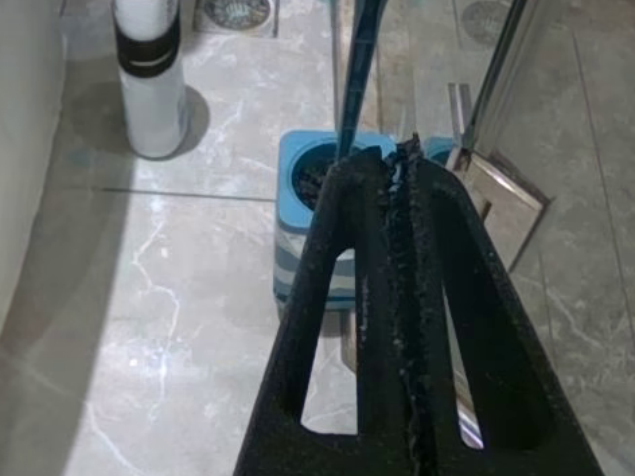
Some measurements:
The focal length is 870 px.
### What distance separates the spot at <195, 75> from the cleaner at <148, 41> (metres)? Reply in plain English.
The estimated distance from the cleaner at <148, 41> to the spot at <195, 75> is 0.199 m.

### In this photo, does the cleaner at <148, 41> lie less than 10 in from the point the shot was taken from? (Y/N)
N

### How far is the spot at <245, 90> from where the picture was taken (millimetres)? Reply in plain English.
The spot at <245, 90> lies at roughly 951 mm from the camera.

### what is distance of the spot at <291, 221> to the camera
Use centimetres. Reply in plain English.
The spot at <291, 221> is at a depth of 66.0 cm.

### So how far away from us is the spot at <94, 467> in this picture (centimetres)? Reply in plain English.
The spot at <94, 467> has a depth from the camera of 72.0 cm.

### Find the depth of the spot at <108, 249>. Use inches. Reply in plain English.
From the lens, the spot at <108, 249> is about 32.7 in away.

